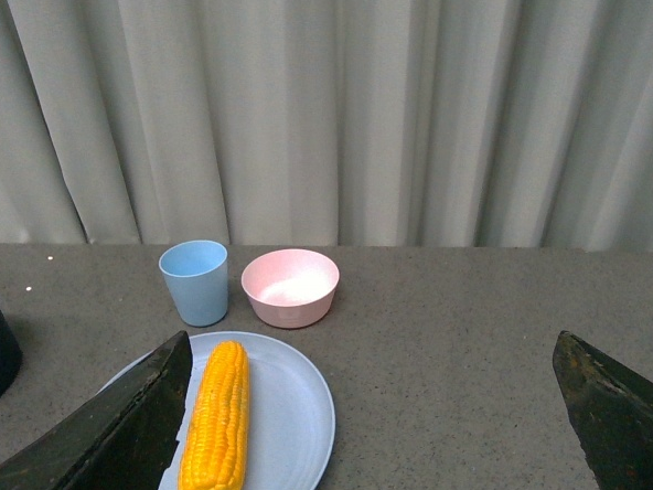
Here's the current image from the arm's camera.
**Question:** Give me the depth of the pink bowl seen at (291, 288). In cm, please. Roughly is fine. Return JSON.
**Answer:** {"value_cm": 59}

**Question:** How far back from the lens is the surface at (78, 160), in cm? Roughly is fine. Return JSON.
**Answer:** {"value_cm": 60}

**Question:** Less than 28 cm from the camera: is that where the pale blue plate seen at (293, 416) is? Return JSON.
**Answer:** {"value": false}

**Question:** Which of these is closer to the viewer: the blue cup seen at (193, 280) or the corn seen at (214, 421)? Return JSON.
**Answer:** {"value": "corn"}

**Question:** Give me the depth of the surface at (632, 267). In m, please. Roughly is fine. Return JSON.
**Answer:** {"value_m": 0.64}

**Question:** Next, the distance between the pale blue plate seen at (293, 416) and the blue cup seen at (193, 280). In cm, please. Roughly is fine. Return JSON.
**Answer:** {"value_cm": 18}

